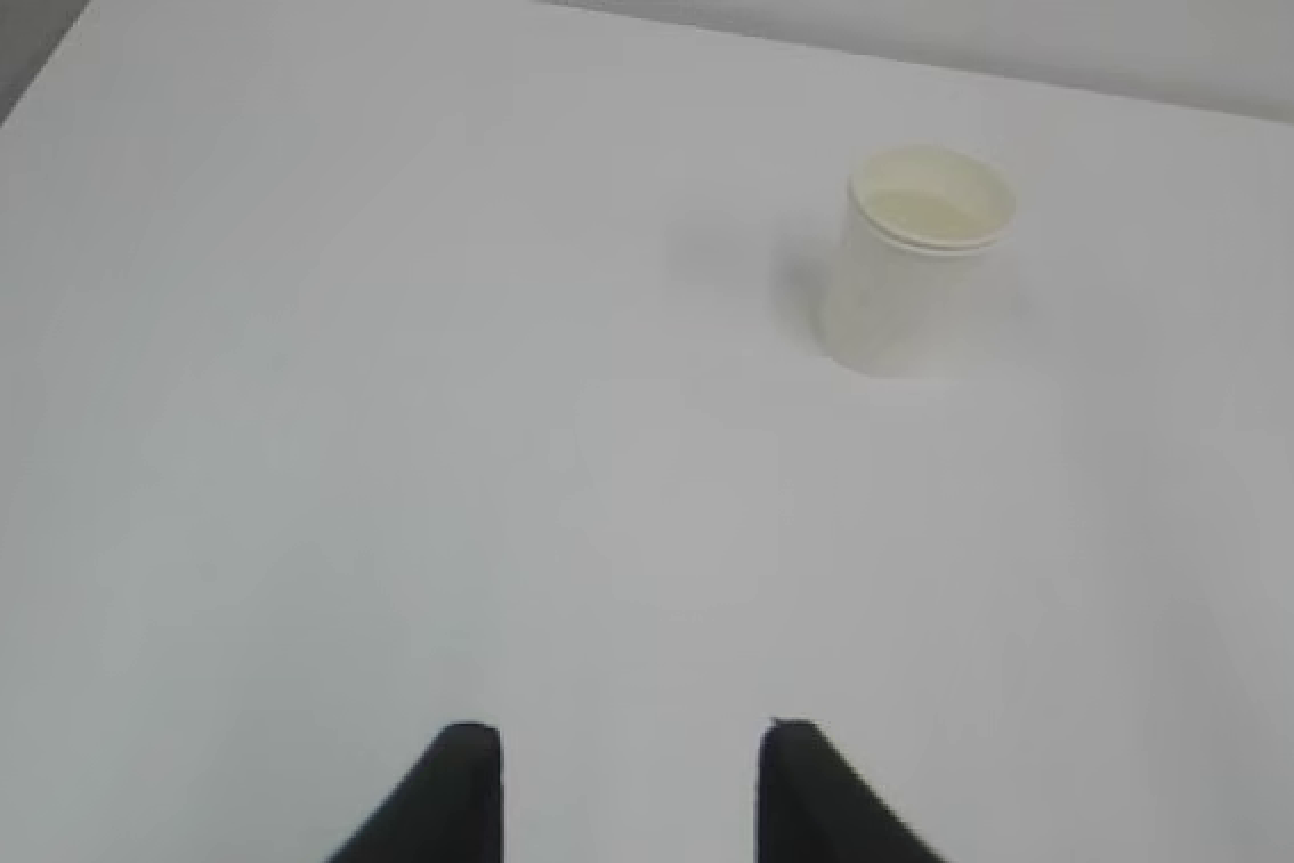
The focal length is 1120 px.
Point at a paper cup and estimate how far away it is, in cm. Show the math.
Pixel: (927, 206)
Edges: (845, 222), (954, 289)
Size in pixels = sqrt((954 - 845)^2 + (289 - 222)^2) = 128 px
Actual size ≈ 5.4 cm
Depth = focal length * actual size / size in pixels = 1120 * 5.4 / 128 = 47.2 cm
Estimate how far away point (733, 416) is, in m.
0.496
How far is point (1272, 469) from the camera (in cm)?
51.7
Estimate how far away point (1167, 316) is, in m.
0.577
